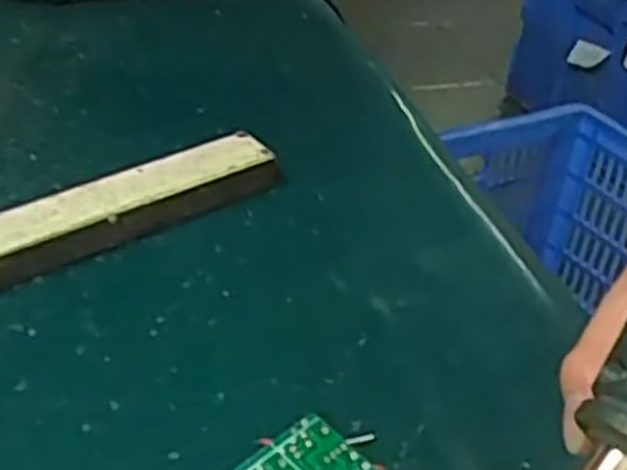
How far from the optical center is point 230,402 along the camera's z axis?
1.061 feet

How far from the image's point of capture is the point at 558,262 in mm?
1286

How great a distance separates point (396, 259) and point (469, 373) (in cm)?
7.2

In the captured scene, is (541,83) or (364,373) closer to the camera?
(364,373)

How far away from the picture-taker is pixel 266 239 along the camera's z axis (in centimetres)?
40.3

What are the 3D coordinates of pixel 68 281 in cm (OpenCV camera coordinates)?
(-10.2, 1.9, 37.2)

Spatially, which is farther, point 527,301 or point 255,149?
point 255,149

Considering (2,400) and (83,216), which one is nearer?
(2,400)

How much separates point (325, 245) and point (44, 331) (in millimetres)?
129

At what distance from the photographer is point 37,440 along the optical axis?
30.3 centimetres

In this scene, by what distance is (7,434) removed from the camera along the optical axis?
305mm

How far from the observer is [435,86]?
2059 mm

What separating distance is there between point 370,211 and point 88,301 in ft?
0.46

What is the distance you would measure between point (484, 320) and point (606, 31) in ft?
4.85

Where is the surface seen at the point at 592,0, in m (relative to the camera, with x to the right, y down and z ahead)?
(0.530, -0.444, 1.709)

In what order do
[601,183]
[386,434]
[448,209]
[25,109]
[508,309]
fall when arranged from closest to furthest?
[386,434]
[508,309]
[448,209]
[25,109]
[601,183]

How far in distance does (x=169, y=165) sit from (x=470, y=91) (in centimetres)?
177.8

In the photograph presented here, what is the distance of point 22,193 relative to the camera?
424 millimetres

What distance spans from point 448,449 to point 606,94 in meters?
1.49

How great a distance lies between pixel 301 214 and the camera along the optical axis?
16.58 inches

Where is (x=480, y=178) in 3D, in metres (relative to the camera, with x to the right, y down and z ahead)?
(0.214, -0.073, 1.149)

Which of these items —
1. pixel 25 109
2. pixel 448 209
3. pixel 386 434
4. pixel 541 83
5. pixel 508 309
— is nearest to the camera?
pixel 386 434

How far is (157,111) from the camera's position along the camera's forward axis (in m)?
0.48
